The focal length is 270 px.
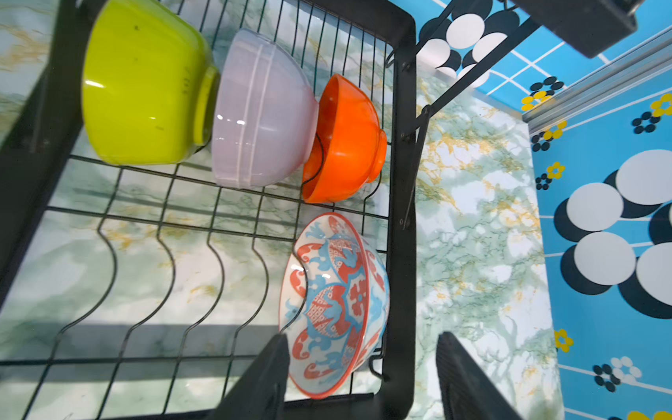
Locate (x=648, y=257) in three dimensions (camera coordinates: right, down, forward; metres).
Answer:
(0.428, 0.062, 0.333)

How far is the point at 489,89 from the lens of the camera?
475 mm

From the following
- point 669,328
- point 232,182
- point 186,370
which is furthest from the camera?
point 669,328

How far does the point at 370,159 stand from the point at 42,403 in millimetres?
277

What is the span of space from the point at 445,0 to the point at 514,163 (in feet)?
0.886

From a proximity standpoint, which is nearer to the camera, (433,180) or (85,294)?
(85,294)

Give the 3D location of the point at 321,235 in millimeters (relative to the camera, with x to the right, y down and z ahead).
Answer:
(-11, 22, 247)

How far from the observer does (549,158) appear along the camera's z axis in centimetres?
48.5

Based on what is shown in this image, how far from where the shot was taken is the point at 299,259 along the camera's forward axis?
10.21 inches

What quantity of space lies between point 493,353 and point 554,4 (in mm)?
370

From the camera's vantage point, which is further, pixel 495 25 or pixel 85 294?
pixel 495 25

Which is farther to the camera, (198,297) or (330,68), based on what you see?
(330,68)

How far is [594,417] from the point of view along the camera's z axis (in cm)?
36.5

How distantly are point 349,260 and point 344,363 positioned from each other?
8.1 centimetres

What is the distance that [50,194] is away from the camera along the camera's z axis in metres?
0.202

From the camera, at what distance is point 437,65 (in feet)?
1.431

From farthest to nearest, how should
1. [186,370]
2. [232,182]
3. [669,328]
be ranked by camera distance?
[669,328]
[186,370]
[232,182]

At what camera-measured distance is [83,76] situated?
15.1cm

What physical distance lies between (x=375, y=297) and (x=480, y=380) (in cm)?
10.4

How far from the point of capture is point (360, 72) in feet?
1.167

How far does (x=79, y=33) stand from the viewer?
0.610 feet

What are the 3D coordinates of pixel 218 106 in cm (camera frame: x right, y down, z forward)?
(-7.2, -6.0, 16.8)

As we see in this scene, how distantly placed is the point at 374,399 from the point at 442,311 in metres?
0.132
